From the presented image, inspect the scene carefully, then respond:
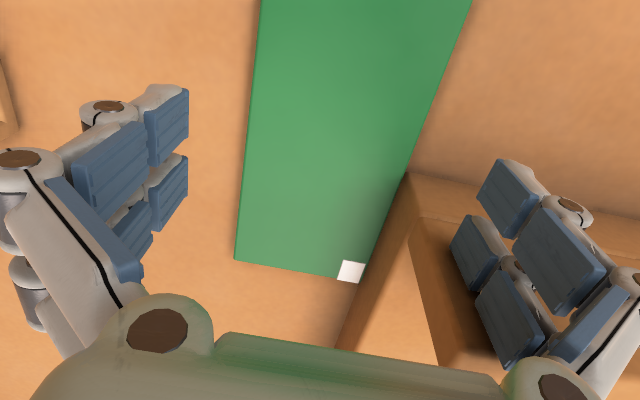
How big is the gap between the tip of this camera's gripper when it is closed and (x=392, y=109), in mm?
74

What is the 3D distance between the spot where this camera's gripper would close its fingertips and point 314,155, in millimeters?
71

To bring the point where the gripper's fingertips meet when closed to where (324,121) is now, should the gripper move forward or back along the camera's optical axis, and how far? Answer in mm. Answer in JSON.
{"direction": "forward", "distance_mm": 56}

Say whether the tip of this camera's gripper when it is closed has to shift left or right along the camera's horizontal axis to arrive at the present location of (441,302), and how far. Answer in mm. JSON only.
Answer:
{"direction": "right", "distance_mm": 42}

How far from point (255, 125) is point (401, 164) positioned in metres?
0.091

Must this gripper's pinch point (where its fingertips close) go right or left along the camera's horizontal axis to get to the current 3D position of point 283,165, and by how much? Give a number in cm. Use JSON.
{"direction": "left", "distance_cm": 2.9}

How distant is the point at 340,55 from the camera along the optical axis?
0.185m

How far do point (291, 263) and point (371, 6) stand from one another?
0.578 feet

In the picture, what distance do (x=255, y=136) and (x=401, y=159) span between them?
0.089 meters

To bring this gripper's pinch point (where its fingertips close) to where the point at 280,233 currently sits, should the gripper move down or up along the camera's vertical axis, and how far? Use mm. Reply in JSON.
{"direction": "down", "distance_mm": 33}

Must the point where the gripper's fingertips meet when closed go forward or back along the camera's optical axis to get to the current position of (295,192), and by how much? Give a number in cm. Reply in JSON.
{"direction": "forward", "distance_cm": 8.3}

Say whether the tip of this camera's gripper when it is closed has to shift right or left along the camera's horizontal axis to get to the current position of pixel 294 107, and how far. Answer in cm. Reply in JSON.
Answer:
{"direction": "left", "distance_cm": 2.0}

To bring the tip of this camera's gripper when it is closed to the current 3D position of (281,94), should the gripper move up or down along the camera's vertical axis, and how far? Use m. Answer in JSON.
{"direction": "up", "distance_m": 0.049}

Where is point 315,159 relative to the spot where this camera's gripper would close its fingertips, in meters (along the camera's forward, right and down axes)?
(0.070, -0.009, -0.015)

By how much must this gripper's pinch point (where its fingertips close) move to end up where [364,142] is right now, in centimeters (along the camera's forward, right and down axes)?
(6.2, 2.0, -2.4)

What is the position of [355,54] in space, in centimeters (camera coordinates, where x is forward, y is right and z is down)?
(18.4, 1.8, -7.5)

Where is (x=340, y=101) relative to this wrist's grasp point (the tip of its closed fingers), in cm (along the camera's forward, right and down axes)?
(4.9, 0.5, -4.5)

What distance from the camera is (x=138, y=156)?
0.332 feet

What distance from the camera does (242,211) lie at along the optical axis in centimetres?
24.2

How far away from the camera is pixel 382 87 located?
193 mm
